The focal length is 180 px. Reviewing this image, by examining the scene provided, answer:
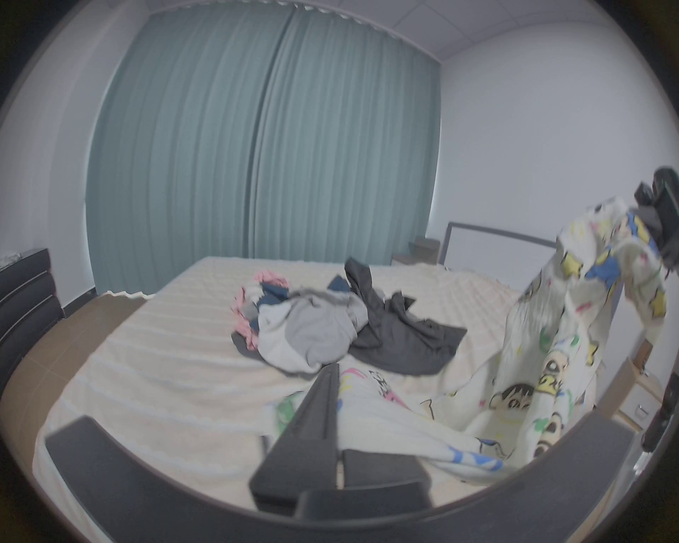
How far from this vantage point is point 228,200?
1.166 meters

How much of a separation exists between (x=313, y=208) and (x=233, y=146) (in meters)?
0.768

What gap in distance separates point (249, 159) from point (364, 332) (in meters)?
1.370

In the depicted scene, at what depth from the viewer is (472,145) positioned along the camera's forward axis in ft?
3.993

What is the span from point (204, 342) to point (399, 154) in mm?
1908

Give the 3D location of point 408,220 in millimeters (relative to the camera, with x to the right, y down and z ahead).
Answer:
(706, -514, 1757)

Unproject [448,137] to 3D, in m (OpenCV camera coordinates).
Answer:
(1.130, -1.372, 1.446)

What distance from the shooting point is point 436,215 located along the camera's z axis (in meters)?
1.721

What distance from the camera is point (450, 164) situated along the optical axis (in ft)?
4.889

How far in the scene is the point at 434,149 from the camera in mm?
1583

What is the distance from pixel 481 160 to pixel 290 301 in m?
1.839

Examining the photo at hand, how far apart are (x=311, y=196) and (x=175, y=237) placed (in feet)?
3.663

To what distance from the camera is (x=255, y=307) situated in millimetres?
402

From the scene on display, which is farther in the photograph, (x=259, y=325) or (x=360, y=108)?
(x=360, y=108)

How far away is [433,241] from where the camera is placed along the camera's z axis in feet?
5.695

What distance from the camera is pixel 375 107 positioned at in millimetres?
1267

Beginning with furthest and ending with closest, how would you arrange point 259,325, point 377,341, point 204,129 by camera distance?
point 204,129
point 377,341
point 259,325

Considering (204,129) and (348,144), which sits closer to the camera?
(204,129)

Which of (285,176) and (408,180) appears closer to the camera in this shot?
(285,176)

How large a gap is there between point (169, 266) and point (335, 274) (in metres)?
1.354

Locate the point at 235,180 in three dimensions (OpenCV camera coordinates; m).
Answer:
(-0.747, -0.653, 1.138)

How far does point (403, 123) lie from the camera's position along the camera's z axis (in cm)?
139.0

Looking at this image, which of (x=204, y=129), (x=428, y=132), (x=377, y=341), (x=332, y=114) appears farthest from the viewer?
(x=428, y=132)
